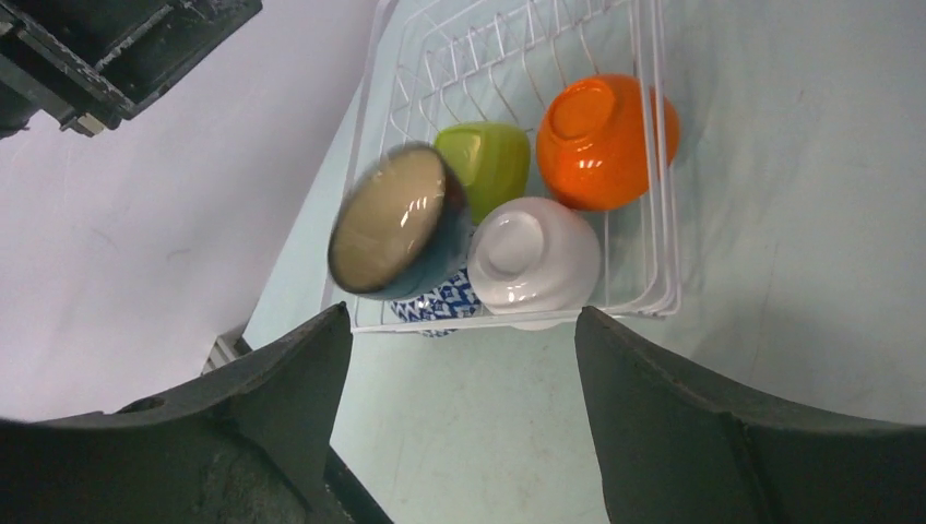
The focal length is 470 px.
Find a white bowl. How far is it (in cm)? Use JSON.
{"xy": [535, 248], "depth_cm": 35.0}
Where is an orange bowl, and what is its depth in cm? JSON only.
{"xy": [590, 135], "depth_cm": 34.2}
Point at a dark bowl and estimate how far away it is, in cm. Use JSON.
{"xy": [400, 234], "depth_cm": 34.9}
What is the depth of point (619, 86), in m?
0.35
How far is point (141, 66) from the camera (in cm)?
22.3
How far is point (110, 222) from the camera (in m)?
0.67
